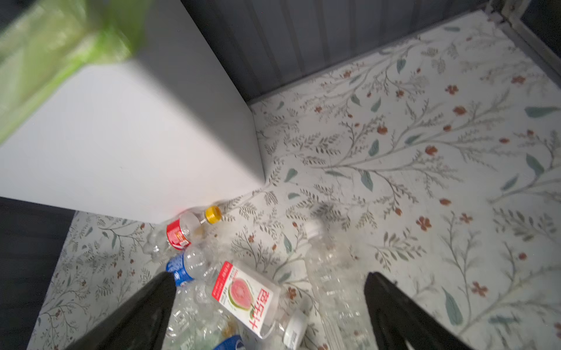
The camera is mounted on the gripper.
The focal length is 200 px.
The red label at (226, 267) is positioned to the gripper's left.
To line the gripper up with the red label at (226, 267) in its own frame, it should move 6 cm left and 18 cm down.
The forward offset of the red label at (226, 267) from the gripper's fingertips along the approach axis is 15 cm.
